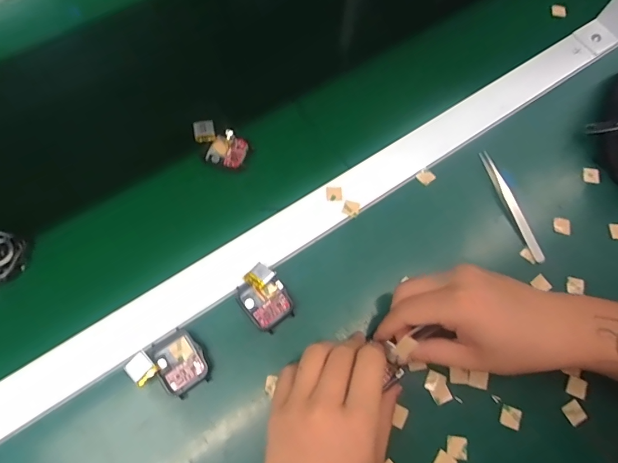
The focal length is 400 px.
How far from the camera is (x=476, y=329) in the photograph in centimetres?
27.4

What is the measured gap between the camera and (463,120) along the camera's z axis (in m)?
0.505

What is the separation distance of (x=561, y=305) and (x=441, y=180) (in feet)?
0.669

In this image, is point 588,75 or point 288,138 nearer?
point 588,75

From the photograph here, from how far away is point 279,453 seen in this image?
0.267 m

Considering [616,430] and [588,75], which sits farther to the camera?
[588,75]

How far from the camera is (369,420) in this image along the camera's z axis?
254mm

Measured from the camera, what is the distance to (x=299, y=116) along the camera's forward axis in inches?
41.74

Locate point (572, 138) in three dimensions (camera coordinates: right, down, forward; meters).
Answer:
(0.278, -0.098, 0.421)

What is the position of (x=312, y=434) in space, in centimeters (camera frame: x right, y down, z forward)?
(0.2, 12.9, 25.6)

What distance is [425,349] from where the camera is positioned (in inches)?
12.15

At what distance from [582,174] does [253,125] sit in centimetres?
79.9

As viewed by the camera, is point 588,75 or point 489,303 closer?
point 489,303

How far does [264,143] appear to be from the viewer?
1080 millimetres

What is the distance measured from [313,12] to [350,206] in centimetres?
70.1

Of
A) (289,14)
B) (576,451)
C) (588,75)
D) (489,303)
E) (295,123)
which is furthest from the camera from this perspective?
(295,123)

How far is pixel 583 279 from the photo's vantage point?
36.8cm

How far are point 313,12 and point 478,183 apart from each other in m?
0.668

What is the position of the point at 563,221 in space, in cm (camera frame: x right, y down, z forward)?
(24.7, -1.0, 38.7)

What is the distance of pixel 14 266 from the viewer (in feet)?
1.133

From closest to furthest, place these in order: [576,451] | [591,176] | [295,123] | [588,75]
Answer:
[576,451] < [591,176] < [588,75] < [295,123]

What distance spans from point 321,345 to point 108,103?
92.9 centimetres

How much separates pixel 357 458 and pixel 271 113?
3.034 feet
